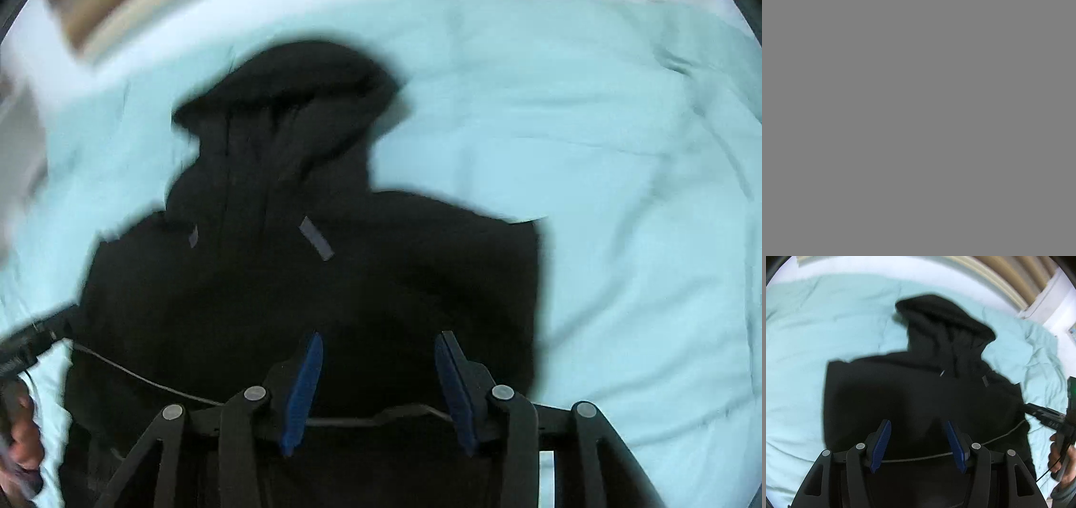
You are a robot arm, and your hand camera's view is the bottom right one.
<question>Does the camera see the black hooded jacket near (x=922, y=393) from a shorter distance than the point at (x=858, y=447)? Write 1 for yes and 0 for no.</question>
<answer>0</answer>
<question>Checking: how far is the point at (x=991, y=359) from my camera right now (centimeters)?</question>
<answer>Its depth is about 38.4 centimeters.</answer>
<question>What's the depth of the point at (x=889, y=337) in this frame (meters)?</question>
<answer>Around 0.278 meters.</answer>
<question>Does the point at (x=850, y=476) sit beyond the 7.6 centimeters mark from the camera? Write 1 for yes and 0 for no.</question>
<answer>0</answer>
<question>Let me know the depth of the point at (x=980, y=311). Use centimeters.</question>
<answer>Roughly 45.7 centimeters.</answer>
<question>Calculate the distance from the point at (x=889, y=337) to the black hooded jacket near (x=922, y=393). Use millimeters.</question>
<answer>Roughly 172 millimeters.</answer>
